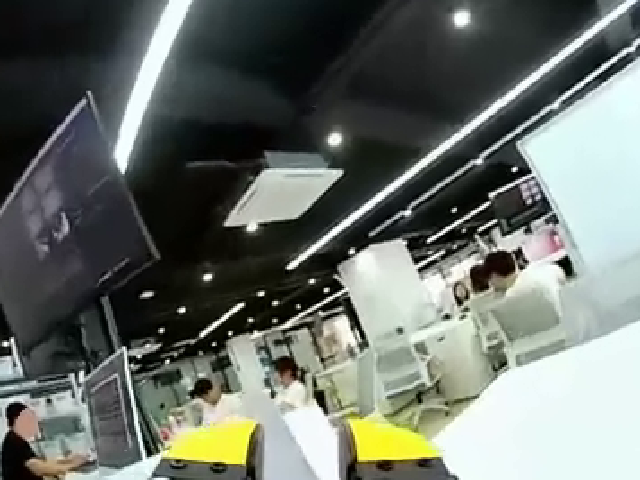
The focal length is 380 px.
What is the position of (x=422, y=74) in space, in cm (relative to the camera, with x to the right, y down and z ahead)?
(97.8, -157.2, 325.3)

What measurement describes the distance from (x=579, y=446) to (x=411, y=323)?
4.617 metres

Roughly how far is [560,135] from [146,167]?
10.034 ft

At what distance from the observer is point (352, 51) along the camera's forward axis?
2.726 metres

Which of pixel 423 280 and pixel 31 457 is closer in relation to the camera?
pixel 31 457

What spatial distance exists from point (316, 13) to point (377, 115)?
1.447 meters

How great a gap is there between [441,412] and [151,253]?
3438mm

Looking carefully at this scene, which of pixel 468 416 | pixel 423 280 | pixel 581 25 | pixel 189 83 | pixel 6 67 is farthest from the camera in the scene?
pixel 423 280

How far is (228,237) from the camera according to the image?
4667 millimetres

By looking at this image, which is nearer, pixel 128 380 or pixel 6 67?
pixel 128 380

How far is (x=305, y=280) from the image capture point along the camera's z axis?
5277 mm

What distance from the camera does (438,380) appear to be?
11.148 feet

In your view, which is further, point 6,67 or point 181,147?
point 181,147

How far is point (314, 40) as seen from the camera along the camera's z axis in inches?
101.15

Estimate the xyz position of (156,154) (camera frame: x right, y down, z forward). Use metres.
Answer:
(-1.379, -0.738, 2.956)

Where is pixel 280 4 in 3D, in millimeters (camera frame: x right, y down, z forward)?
(-243, -1592, 2181)

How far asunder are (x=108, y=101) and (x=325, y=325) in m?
3.918

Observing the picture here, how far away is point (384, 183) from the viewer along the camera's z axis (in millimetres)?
4843

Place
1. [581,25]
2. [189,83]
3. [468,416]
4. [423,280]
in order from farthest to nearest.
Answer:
[423,280] → [581,25] → [189,83] → [468,416]

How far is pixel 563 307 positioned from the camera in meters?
0.926

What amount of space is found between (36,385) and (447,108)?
6.017 meters

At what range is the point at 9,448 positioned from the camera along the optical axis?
170.0 centimetres

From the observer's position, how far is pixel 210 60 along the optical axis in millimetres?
2370
